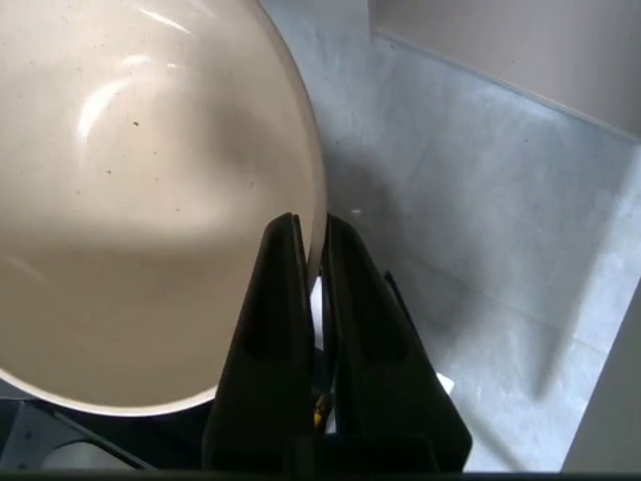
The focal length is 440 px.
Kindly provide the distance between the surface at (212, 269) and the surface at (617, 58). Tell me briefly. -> Straight-line distance, the surface at (212, 269) to the surface at (617, 58): 49.7 centimetres.
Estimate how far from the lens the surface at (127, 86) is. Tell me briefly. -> The camera is separated from the surface at (127, 86) by 17.1 centimetres.
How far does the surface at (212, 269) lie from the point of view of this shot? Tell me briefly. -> Measured from the camera, the surface at (212, 269) is 17.2 centimetres away.
